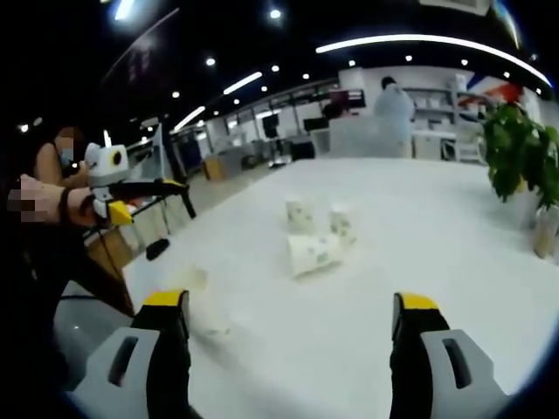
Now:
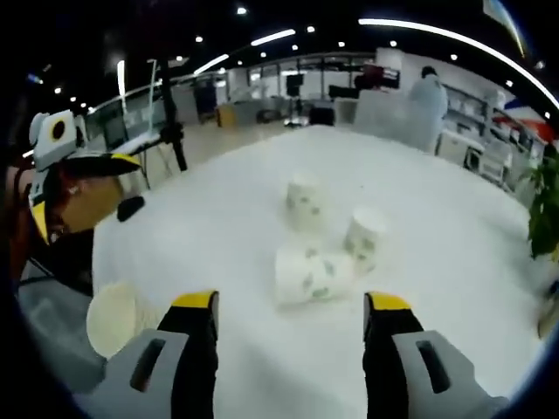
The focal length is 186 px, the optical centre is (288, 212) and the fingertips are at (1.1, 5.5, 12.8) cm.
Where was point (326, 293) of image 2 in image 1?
[326, 258]
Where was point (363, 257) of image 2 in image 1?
[344, 233]
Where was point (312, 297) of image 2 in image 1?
[317, 264]
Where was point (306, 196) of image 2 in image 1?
[299, 208]
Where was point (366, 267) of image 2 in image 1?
[349, 240]
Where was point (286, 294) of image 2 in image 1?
[301, 264]
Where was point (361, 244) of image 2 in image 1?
[340, 225]
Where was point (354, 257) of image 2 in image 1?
[339, 236]
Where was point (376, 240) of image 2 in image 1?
[349, 218]
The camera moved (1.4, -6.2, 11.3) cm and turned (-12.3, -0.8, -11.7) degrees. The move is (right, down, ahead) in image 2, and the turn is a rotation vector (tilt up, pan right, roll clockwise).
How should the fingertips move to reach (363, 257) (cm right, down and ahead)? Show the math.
Match in image 1: (344, 233)
Lens distortion: small
Without the rotation = (344, 233) rotated by (12.3, 0.8, 11.7) degrees = (345, 204)
Shift in y = 204 - 257 = -53 px
Pixels from centre = 204 - 212 = -8 px
Depth = (focal length × move down - pixels from centre × move ahead) / shift = (186 × (-6.2) - (-8) × 11.3) / (-53) = (-1153.2 - (-90.4)) / (-53) = -1062.8 / (-53) = 20.1 cm
Right of the camera ≈ 8.7 cm
Down from the camera ≈ 5.2 cm
From the fingertips = (right, down, depth) - fingertips = (8.7, 5.2, 20.1) - (1.1, 5.5, 12.8) = (7.6, -0.3, 7.3) cm
Is that point where the fingertips would close? no
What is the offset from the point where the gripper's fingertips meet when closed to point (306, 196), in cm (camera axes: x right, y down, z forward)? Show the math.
Match in image 1: (299, 208)
Lens distortion: small
Without the rotation = (299, 208) rotated by (12.3, 0.8, 11.7) degrees = (307, 170)
Shift in y = 170 - 196 = -26 px
Pixels from centre = 170 - 212 = -42 px
Depth = (focal length × move down - pixels from centre × move ahead) / shift = (186 × (-6.2) - (-42) × 11.3) / (-26) = (-1153.2 - (-474.6)) / (-26) = -678.6 / (-26) = 26.1 cm
Right of the camera = (x - centre x) × depth / focal length = (306 - 288) × 26.1 / 186 = 2.5 cm
Down from the camera = (y - centre y) × depth / focal length = (196 - 212) × 26.1 / 186 = -2.2 cm
From the fingertips = (right, down, depth) - fingertips = (2.5, -2.2, 26.1) - (1.1, 5.5, 12.8) = (1.4, -7.7, 13.3) cm
Is that point where the fingertips would close? no
